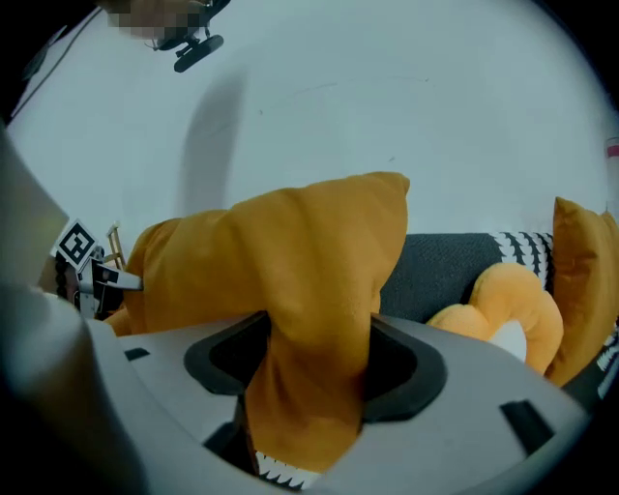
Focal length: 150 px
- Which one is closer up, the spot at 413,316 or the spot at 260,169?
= spot at 413,316
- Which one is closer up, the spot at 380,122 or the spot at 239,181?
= spot at 380,122
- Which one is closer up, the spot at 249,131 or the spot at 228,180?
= spot at 249,131
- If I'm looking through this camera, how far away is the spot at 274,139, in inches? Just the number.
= 9.6
